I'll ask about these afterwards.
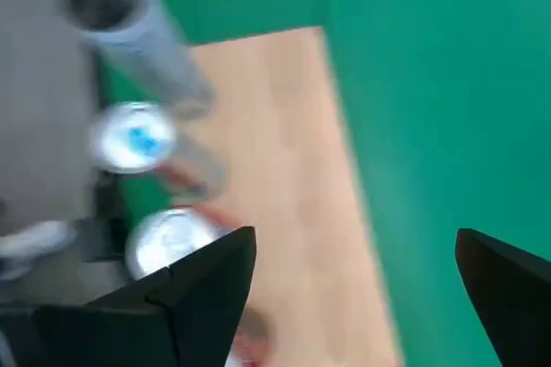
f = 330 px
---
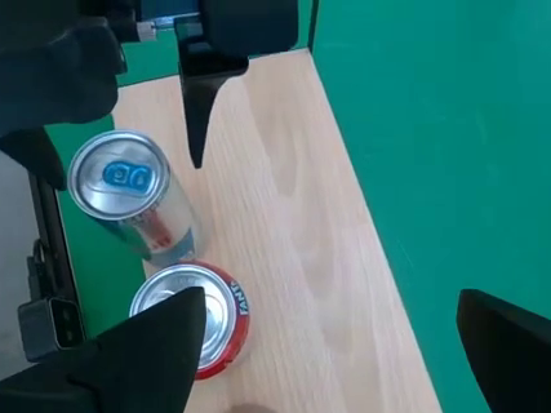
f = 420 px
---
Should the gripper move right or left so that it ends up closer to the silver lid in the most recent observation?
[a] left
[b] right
a

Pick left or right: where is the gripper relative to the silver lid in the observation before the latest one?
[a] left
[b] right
b

